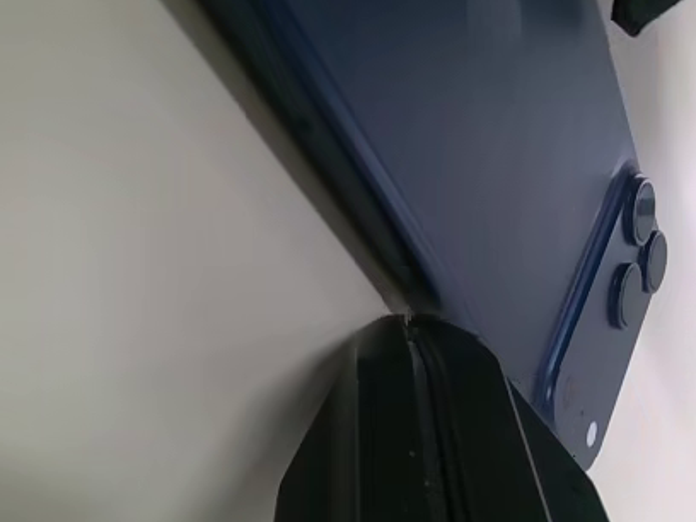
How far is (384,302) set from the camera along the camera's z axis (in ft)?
0.31

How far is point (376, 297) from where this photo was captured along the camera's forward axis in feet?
0.31

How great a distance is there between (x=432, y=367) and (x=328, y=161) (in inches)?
1.12

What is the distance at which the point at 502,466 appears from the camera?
0.06m

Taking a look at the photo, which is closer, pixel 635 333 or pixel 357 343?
pixel 357 343

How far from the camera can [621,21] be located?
128 millimetres

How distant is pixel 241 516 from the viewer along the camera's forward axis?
3.29 inches

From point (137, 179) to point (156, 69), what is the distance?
0.01 metres

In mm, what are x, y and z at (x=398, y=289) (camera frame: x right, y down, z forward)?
(7, 4, 95)

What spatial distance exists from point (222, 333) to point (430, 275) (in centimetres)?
3.0

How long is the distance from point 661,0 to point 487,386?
0.296 ft

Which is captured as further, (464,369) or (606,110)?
(606,110)

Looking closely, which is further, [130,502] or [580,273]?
[580,273]

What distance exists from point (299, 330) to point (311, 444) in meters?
0.02

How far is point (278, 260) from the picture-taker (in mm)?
79

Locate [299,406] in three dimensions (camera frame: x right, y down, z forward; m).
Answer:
(-0.007, 0.020, 0.093)

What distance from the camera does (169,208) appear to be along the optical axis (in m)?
0.07

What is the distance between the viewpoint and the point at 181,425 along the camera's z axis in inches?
3.01

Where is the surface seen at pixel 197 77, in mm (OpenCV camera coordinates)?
(-15, -19, 69)

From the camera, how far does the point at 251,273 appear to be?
7.7 centimetres

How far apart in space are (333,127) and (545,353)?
0.07 metres
